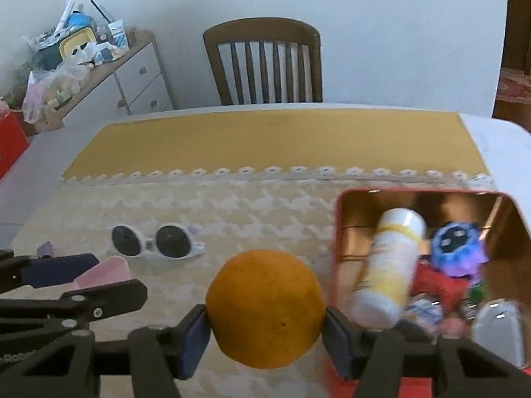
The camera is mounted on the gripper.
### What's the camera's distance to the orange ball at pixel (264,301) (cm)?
approx. 12.0 centimeters

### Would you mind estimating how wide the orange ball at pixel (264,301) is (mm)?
approx. 43 millimeters

